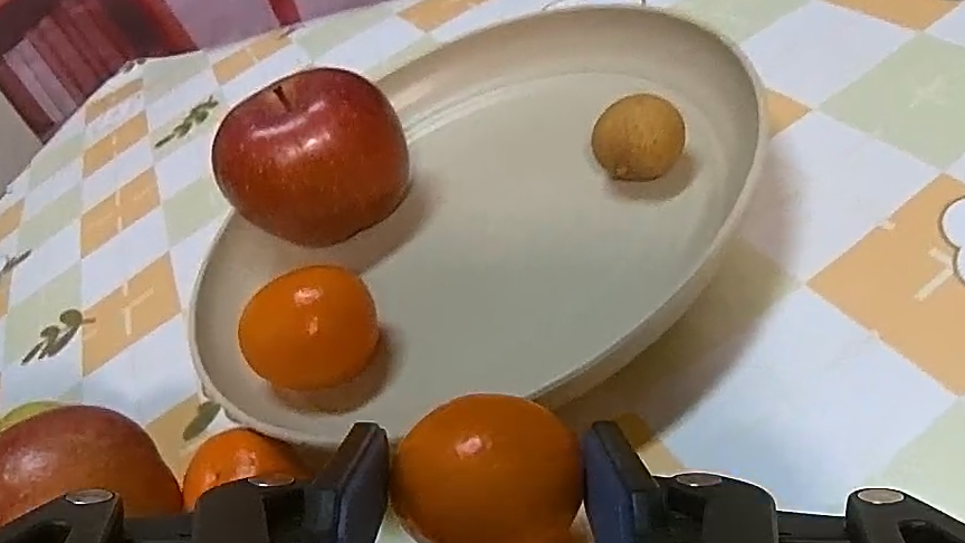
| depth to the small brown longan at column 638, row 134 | 10in. |
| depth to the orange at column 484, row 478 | 5in. |
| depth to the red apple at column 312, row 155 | 11in. |
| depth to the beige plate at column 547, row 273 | 10in. |
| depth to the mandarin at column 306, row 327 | 9in. |
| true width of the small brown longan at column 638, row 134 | 1in. |
